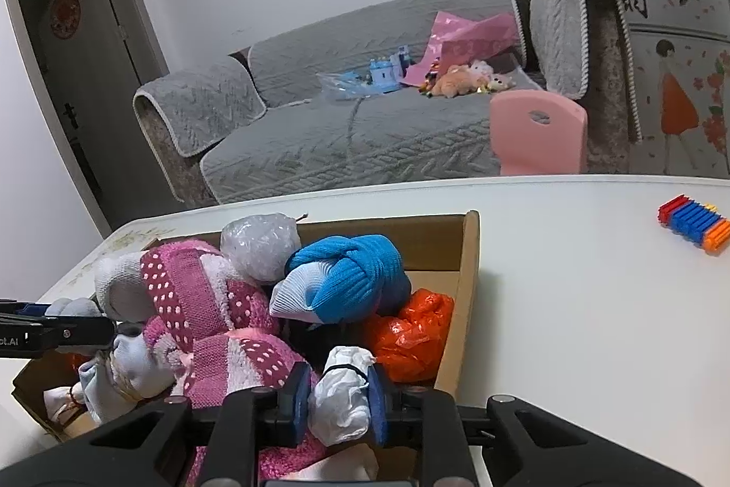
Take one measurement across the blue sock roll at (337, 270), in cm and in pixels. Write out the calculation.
Actual span ≈ 4.3 cm
Endpoints: (334, 236), (343, 323)
Span in pixels = √((343 - 334)² + (323 - 236)²) = 87 px
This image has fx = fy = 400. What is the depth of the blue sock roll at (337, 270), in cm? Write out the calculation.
Depth = focal length · actual span / span in pixels = 400 · 4.3 / 87 = 19.8 cm
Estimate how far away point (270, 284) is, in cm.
20.3
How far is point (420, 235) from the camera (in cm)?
26.4
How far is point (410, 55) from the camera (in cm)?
122.2
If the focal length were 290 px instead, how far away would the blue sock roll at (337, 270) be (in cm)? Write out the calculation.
Depth = focal length · actual span / span in pixels = 290 · 4.3 / 87 = 14.3 cm
